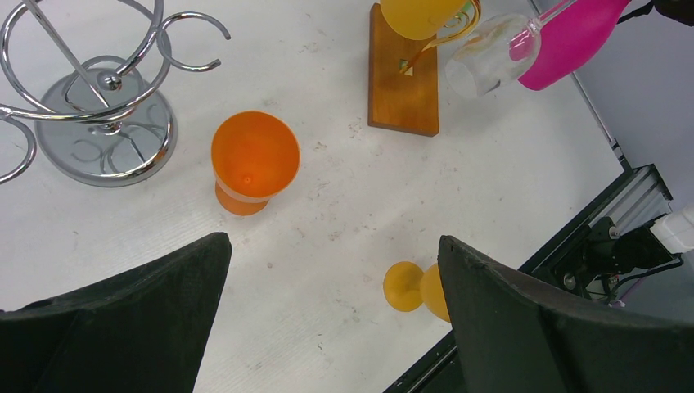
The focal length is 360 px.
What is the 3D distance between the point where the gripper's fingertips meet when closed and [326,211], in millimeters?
370

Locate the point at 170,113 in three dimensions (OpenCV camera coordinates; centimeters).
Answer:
(-22.6, -11.3, 45.6)

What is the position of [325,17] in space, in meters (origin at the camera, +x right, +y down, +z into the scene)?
(-0.032, -0.297, 0.571)

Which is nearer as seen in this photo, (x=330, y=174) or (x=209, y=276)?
(x=209, y=276)

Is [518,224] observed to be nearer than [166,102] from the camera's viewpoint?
No

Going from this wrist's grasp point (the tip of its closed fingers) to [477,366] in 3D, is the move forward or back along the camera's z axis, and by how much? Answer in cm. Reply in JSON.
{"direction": "back", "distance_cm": 4.5}

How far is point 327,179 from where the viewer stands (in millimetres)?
527

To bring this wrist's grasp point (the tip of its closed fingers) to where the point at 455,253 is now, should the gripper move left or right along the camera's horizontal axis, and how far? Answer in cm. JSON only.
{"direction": "right", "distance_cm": 4.4}

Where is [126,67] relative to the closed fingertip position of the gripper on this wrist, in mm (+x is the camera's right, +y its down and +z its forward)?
(-133, -101, 72)

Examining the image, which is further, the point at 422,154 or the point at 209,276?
the point at 422,154

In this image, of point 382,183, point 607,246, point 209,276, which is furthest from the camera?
point 607,246

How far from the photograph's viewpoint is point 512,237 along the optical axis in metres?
0.626

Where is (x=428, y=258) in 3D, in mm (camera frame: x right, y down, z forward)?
(132, 91, 563)

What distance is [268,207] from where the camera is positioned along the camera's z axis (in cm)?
49.0

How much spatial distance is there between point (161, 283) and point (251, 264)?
38.8cm

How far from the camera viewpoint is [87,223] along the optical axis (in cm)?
41.5

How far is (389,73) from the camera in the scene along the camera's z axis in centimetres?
57.2

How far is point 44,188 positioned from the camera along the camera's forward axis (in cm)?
40.6

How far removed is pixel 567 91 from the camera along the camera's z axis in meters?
0.742

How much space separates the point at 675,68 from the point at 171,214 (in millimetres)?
918

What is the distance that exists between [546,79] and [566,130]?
363 mm

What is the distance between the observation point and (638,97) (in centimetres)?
73.6

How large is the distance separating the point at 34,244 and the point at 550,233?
0.781 m

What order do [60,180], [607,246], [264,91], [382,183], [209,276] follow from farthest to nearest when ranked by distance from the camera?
[607,246] > [382,183] > [264,91] > [60,180] > [209,276]

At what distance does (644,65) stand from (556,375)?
0.904 m

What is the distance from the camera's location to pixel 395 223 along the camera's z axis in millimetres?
553

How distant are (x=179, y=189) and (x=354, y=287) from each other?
27.4 cm
